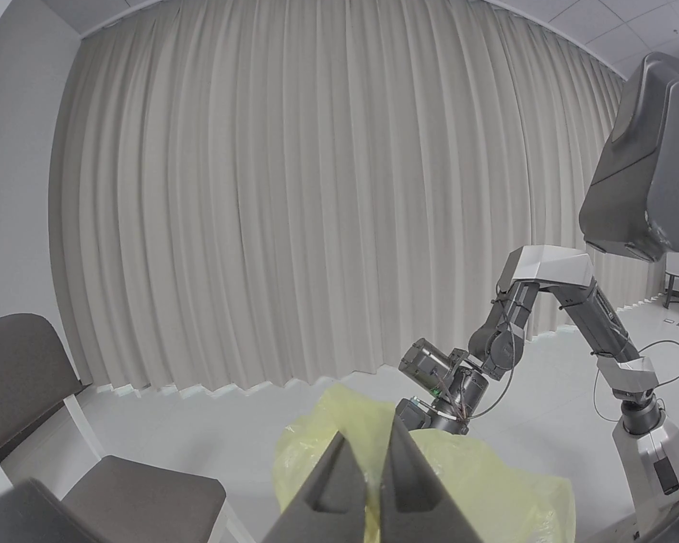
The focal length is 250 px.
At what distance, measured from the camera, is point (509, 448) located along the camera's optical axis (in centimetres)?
70.2

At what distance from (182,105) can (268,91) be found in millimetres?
528

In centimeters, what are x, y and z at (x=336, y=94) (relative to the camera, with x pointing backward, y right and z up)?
(-124.1, -3.6, 100.7)

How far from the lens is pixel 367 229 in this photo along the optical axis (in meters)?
1.35

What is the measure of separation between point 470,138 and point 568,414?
61.90 inches

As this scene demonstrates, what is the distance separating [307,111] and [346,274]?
945 millimetres

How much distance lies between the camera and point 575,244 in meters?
1.33

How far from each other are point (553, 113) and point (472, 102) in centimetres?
68.6

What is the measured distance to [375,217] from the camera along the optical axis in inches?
53.23

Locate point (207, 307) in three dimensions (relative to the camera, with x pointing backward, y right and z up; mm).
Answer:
(-1378, -783, -205)

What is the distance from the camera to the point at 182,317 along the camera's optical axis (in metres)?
1.39

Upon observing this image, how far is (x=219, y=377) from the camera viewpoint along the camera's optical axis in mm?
1413

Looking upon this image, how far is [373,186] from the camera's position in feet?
4.35

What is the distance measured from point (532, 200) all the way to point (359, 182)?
1.13m

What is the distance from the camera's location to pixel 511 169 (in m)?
1.26

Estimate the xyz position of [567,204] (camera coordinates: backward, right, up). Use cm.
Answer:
(-128.7, 157.5, 49.5)

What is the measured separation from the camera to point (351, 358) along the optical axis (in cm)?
146.3

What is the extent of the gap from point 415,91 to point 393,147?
381 millimetres
